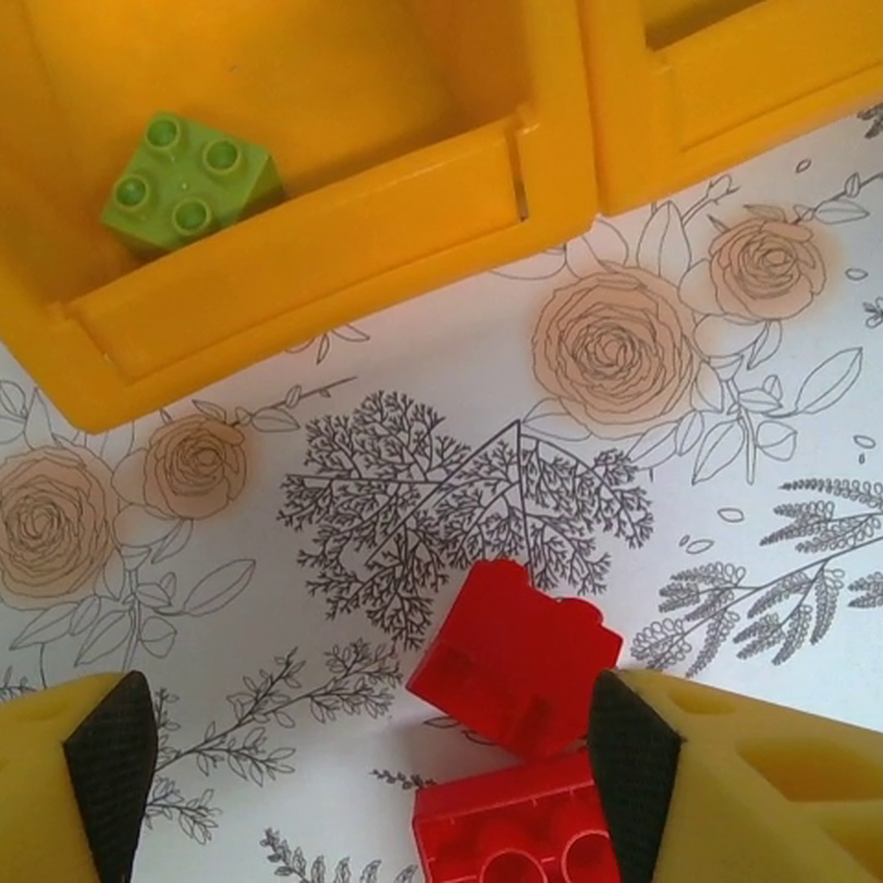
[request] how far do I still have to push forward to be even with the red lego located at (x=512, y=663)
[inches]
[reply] 1.5 in from the fingertips.
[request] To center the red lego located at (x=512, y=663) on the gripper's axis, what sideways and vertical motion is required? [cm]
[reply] Move the gripper 2.8 cm to the right and 2.8 cm down.
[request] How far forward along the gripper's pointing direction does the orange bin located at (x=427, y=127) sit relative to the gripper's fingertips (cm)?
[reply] That'd be 13.2 cm.
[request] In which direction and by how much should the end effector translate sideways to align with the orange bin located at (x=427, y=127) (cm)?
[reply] 1.6 cm to the right, roughly.
